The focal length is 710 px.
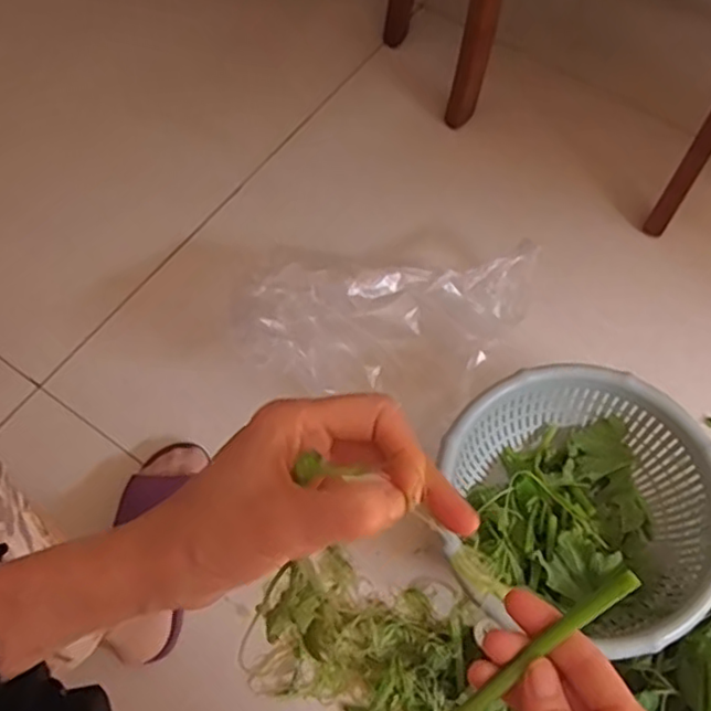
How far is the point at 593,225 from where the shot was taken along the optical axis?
1.005 m

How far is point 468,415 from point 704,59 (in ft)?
2.964

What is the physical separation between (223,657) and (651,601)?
17.14 inches

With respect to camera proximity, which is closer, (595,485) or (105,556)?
(105,556)

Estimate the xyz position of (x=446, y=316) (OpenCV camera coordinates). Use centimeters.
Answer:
(10.6, -4.5, 82.0)

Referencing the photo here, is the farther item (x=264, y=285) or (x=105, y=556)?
(x=264, y=285)

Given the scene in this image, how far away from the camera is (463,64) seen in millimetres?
954

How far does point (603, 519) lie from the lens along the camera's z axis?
0.729 metres

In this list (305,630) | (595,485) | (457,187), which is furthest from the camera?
(457,187)

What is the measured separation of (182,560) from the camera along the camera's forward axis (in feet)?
0.820

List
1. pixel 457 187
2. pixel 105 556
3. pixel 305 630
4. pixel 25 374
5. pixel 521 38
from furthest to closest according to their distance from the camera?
pixel 521 38, pixel 457 187, pixel 25 374, pixel 305 630, pixel 105 556

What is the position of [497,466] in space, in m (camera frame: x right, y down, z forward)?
(0.159, 0.124, 0.783)

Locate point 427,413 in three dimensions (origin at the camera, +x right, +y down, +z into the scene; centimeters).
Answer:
(8.2, 6.5, 79.2)

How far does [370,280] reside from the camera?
30.82 inches

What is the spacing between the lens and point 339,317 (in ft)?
2.638

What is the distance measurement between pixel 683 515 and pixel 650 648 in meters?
0.168

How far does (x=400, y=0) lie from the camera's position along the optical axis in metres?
1.068

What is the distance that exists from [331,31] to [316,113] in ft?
0.575

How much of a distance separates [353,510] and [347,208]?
2.727 ft

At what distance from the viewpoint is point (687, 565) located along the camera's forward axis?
0.687 meters

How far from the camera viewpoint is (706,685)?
1.980ft

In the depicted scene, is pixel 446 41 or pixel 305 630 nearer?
pixel 305 630

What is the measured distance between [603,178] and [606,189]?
1.9cm
